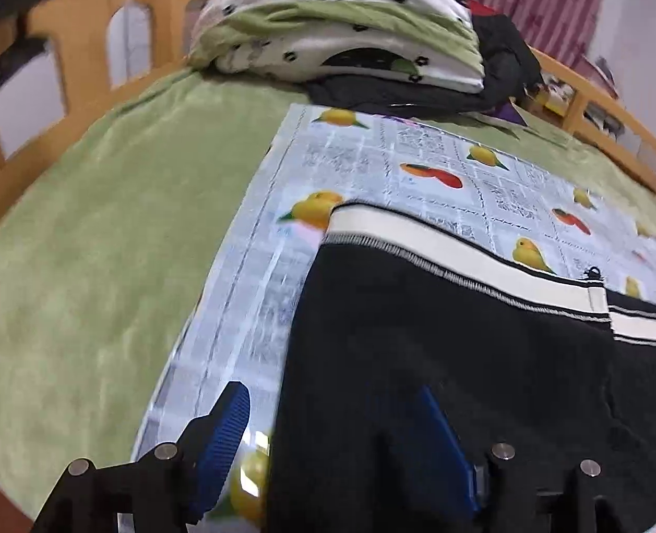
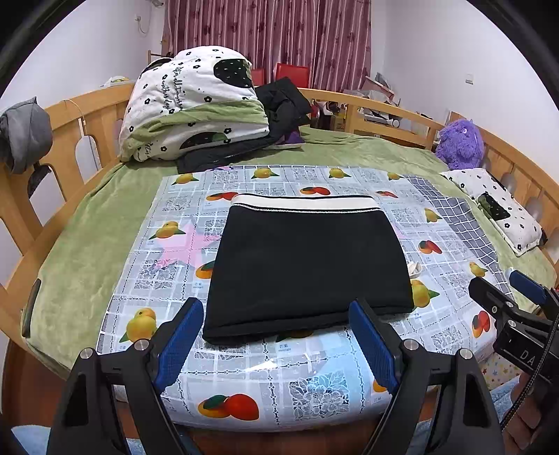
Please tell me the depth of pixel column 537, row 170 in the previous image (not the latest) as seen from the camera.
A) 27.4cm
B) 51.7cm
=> B
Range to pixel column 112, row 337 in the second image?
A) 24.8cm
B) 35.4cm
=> A
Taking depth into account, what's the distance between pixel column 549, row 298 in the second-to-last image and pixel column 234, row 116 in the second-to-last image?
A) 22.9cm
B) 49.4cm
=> B
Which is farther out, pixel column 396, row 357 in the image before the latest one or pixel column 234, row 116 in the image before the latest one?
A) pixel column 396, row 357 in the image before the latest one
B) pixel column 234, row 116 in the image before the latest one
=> B
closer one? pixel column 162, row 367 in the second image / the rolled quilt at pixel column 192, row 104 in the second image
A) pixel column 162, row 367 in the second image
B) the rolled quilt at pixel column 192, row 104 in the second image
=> A
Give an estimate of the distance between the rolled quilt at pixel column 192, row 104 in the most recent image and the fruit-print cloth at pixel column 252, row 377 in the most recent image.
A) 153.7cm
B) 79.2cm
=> B
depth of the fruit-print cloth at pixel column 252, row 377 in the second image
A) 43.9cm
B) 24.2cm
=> B
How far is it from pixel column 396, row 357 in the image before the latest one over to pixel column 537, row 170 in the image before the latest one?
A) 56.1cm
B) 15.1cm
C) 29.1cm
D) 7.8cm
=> A
